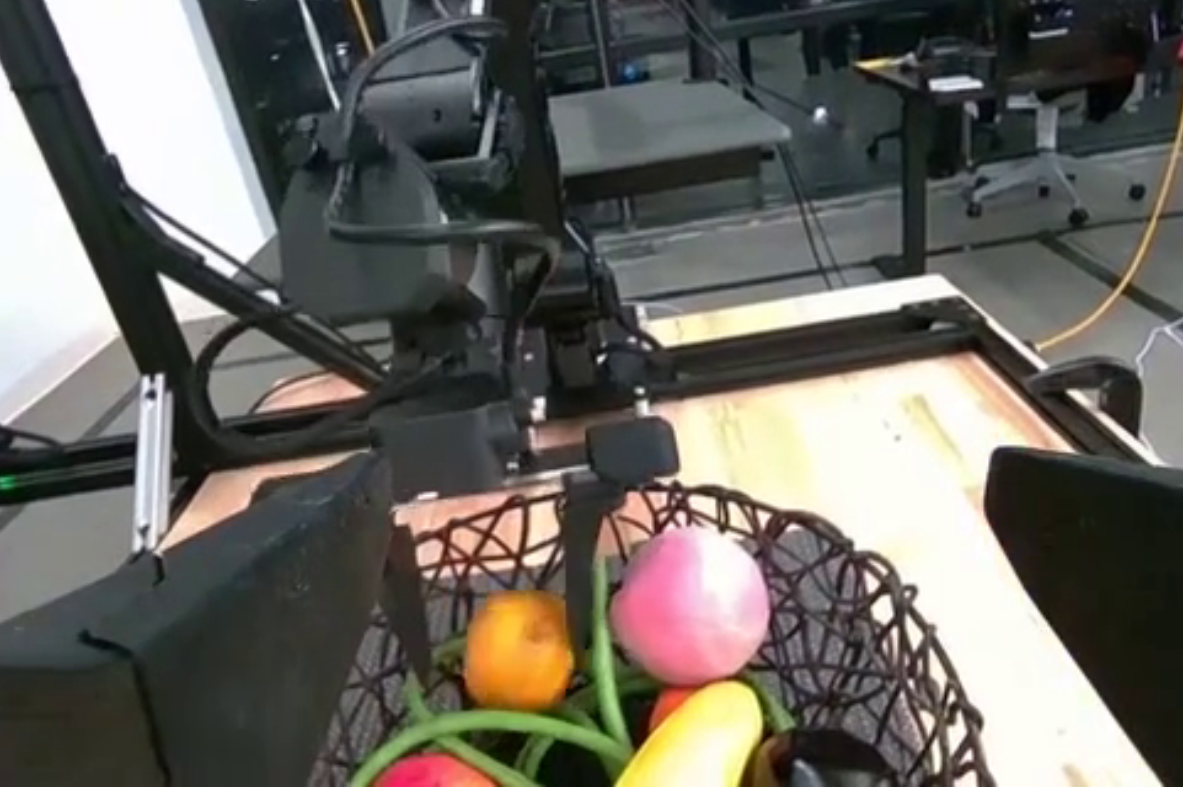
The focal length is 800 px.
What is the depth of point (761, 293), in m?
3.009
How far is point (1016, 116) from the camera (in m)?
3.510
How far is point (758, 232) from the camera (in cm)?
361.0
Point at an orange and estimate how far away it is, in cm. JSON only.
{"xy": [520, 650], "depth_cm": 36.6}
